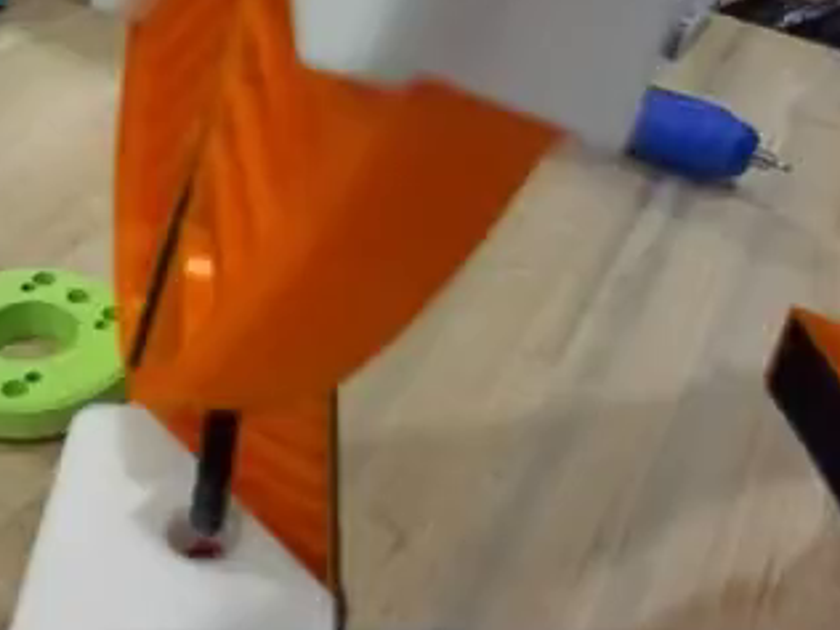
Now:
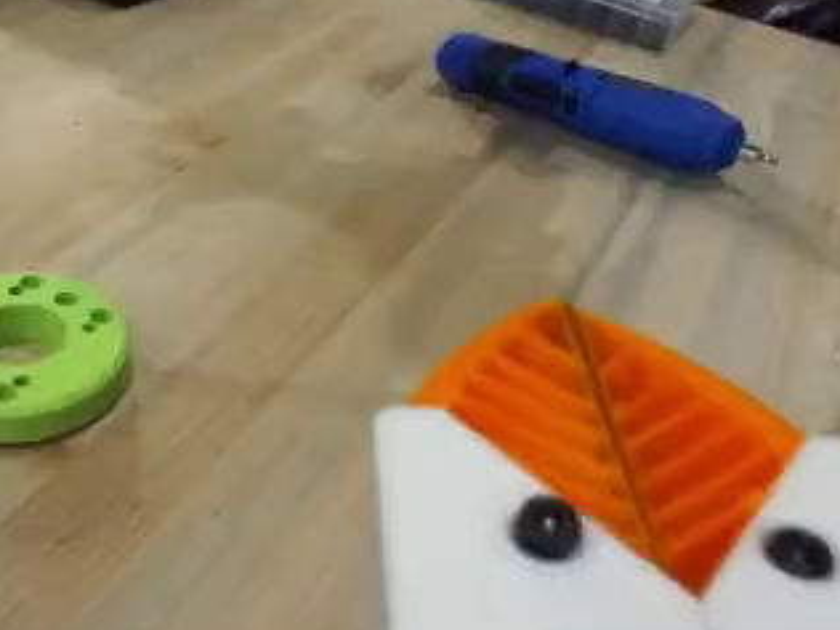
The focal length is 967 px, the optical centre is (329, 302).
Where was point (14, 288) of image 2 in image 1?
[27, 284]
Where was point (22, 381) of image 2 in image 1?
[33, 377]
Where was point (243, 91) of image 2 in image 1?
hidden
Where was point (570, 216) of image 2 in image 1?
[584, 220]
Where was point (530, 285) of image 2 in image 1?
[541, 288]
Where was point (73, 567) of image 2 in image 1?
hidden
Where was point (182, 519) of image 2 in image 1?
hidden
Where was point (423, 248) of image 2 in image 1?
hidden
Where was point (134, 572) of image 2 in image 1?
hidden
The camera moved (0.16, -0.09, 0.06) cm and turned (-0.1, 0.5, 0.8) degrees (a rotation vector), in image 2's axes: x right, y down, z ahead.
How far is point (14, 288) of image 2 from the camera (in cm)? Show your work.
In image 1: (27, 284)
Lens distortion: small
Corrected for the turn = (27, 284) rotated by (0.1, -0.5, -0.8) degrees = (17, 287)
Parallax in x = 17 − 14 = 3 px, too small to triangulate
Depth ≈ 41.1 cm
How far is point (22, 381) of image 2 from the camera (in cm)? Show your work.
In image 1: (33, 377)
Lens distortion: small
Corrected for the turn = (33, 377) rotated by (0.1, -0.5, -0.8) degrees = (25, 380)
Parallax in x = 25 − 22 = 3 px, too small to triangulate
Depth ≈ 37.0 cm
